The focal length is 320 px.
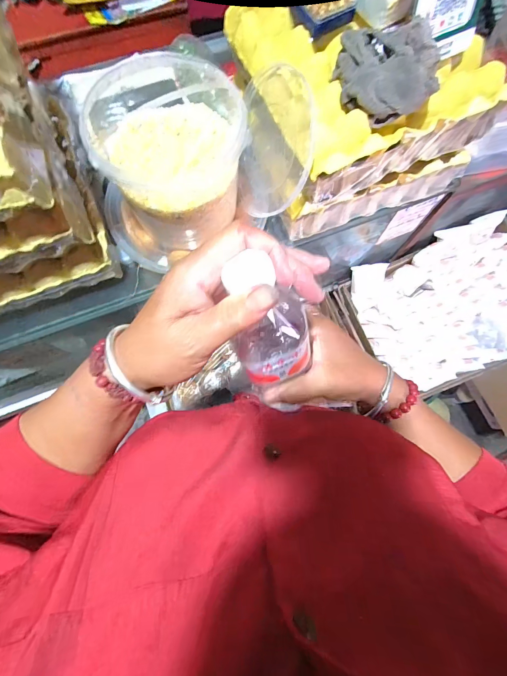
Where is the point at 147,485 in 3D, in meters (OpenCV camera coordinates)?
(-0.071, 0.099, 0.215)

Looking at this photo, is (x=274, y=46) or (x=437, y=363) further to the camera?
(x=437, y=363)

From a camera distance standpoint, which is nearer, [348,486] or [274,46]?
[348,486]

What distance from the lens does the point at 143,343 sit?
0.658ft

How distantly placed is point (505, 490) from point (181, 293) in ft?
1.14

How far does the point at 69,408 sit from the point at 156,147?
1.081 ft

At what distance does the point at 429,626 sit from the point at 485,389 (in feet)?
3.60

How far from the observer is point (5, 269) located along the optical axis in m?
0.38

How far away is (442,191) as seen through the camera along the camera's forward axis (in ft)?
1.81

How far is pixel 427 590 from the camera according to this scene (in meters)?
0.16

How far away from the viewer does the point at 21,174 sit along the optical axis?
27.3 centimetres

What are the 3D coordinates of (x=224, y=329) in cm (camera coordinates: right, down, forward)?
(-1.7, -0.5, 18.8)

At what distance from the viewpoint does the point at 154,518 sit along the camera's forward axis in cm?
19.5

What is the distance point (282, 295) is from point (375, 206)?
400 mm

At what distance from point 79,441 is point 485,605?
0.26 metres

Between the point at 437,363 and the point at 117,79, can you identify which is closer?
the point at 117,79

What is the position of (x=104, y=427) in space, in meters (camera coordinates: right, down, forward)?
(-0.112, 0.067, 0.241)

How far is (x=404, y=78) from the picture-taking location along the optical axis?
0.34 meters

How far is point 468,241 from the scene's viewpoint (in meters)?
0.77

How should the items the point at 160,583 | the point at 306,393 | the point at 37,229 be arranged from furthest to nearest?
the point at 37,229
the point at 306,393
the point at 160,583

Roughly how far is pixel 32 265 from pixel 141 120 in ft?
0.75

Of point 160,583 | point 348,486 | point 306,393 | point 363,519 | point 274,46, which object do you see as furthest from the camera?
point 274,46

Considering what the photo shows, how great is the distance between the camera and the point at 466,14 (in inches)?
14.21
